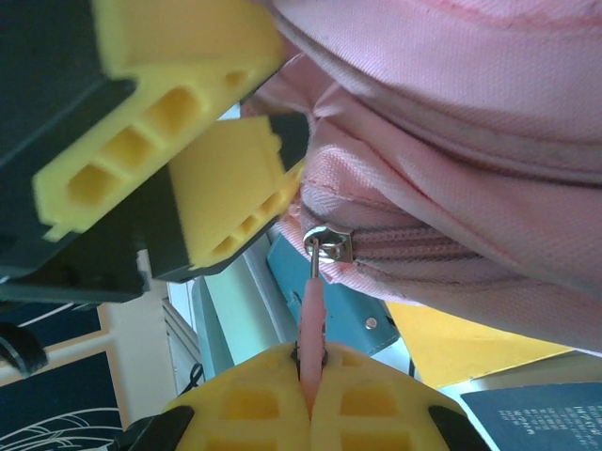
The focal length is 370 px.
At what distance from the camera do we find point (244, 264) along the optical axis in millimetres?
298

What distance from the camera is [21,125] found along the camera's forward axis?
0.059 metres

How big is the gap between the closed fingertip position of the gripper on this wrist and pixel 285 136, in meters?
0.077

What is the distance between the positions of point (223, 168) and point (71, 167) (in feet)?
0.229

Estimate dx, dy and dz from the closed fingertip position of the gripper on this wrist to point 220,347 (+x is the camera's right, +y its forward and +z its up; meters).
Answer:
(-0.077, 0.252, -0.075)

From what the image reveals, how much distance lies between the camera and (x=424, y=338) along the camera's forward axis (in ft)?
0.595

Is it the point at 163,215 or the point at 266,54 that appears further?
the point at 163,215

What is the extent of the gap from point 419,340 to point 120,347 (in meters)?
0.643

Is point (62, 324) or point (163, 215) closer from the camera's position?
point (163, 215)

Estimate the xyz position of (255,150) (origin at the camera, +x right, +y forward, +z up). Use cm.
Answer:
(-1.6, 13.2, 2.8)

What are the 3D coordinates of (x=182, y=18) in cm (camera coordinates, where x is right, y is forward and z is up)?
(-2.2, 6.8, 3.9)

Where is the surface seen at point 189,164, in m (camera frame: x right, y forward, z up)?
(-0.041, 0.138, 0.024)

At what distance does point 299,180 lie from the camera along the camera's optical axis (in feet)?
0.439

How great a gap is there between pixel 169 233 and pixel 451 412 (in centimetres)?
10.7

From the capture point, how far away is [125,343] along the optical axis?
675 millimetres

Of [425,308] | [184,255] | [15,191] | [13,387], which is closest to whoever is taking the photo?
[15,191]

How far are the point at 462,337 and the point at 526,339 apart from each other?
0.028m

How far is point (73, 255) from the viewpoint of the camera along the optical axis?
0.104 metres

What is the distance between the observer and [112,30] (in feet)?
0.198

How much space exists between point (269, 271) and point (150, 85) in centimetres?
23.9

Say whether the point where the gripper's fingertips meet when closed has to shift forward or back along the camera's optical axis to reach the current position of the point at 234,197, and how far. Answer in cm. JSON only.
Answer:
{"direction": "forward", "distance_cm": 3.7}

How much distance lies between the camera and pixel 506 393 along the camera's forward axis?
0.153 m

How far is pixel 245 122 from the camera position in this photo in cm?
13.5

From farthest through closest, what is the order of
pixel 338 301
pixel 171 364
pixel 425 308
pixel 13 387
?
pixel 171 364, pixel 13 387, pixel 338 301, pixel 425 308

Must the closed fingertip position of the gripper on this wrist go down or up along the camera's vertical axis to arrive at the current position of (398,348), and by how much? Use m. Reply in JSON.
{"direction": "down", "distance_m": 0.037}

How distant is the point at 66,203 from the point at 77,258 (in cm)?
4.0

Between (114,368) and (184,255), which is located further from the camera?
(114,368)
